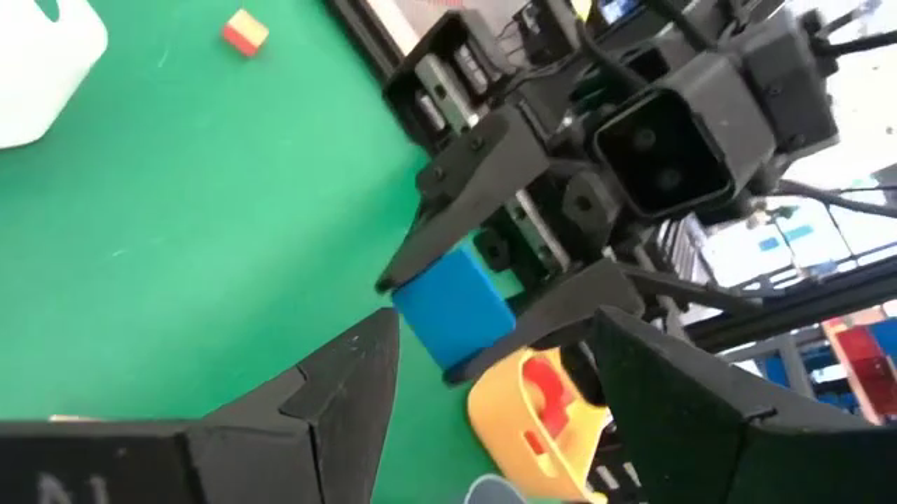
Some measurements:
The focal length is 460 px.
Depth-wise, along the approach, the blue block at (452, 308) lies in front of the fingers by 3.7 centimetres.
